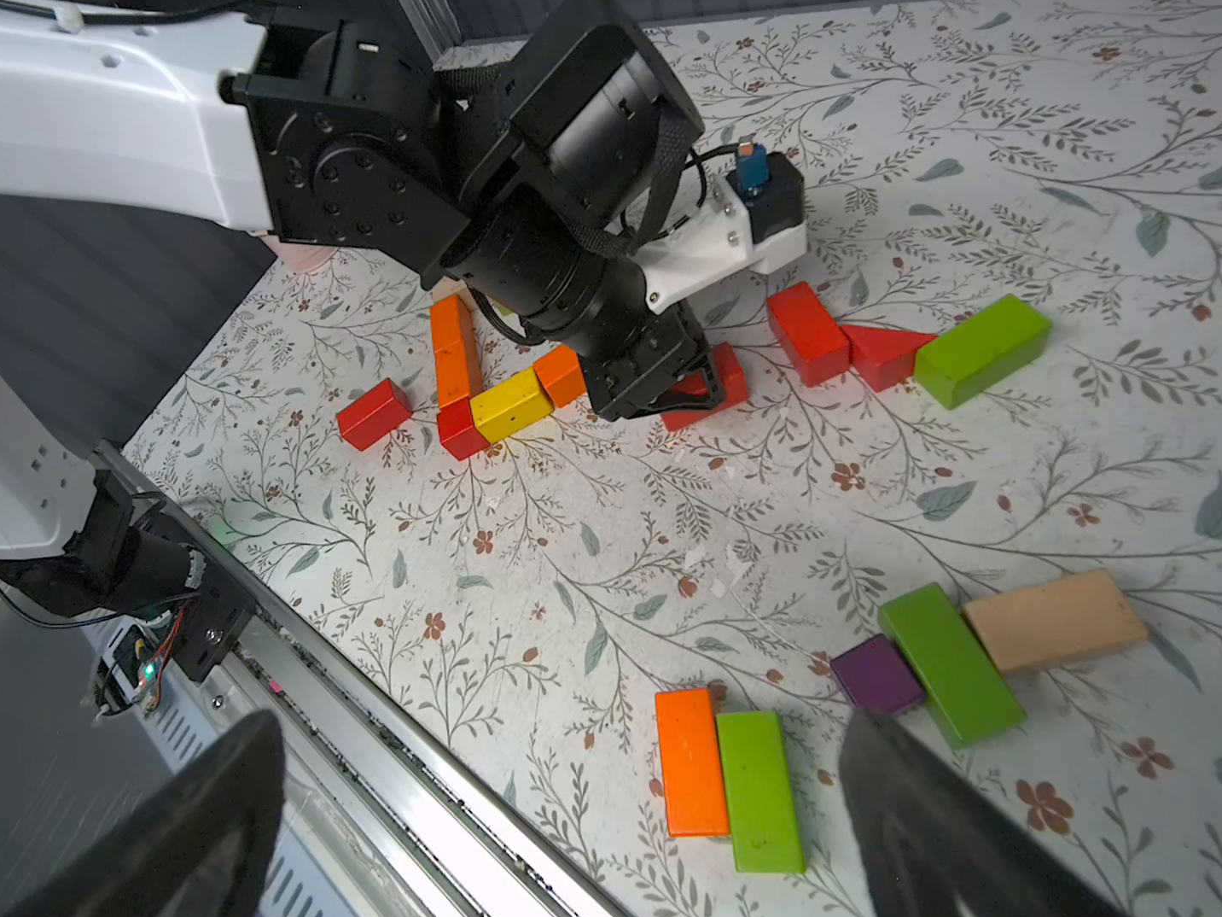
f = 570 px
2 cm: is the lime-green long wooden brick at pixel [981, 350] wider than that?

Yes

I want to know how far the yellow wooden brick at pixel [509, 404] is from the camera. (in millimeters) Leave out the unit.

443

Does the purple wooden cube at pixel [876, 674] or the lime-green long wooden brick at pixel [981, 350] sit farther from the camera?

lime-green long wooden brick

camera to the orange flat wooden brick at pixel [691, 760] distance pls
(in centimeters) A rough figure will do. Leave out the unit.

29

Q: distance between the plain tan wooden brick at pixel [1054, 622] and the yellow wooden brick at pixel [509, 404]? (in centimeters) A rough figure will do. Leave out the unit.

34

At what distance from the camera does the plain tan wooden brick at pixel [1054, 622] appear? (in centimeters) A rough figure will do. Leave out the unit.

26

